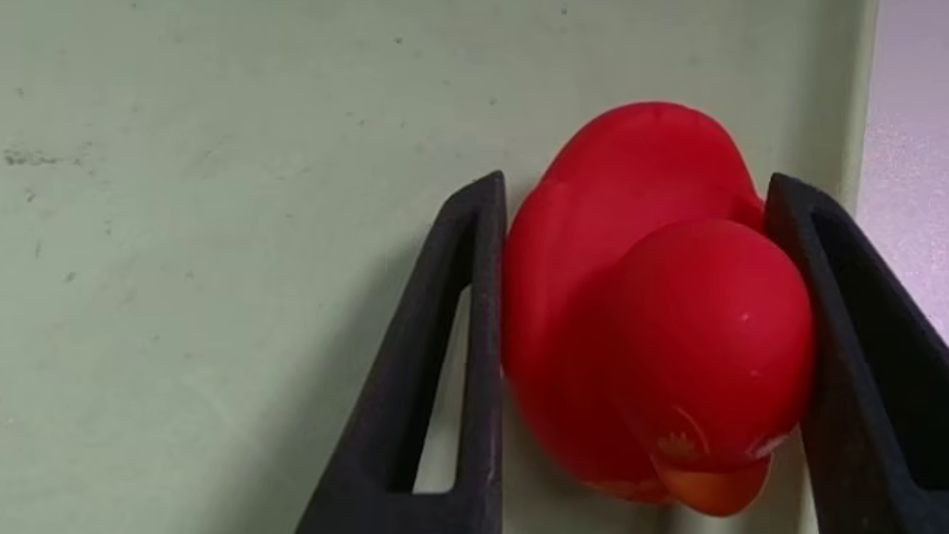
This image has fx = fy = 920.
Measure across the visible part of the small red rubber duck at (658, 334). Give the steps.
Real span ≈ 5.1 cm
Edge pixels: (658, 102), (658, 502)
Apparent span = 502 - 102 = 400 px
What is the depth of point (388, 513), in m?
0.075
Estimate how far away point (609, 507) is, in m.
0.127
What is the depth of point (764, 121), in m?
0.154
